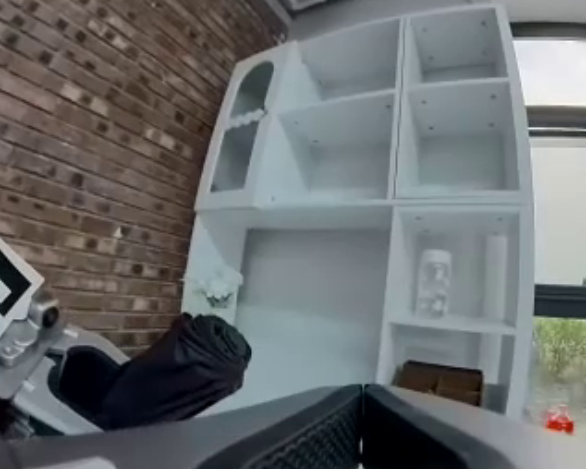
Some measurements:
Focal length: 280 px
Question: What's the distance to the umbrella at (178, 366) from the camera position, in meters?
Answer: approx. 0.167 meters

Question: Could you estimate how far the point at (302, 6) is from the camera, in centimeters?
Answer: approx. 129.0 centimeters

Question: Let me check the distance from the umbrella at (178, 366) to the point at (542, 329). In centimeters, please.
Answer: approx. 128.5 centimeters

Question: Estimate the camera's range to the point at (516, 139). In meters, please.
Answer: approx. 0.448 meters

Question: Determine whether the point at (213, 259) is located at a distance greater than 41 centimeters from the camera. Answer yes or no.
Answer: yes

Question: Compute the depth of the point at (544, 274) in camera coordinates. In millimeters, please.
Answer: approx. 854 millimeters

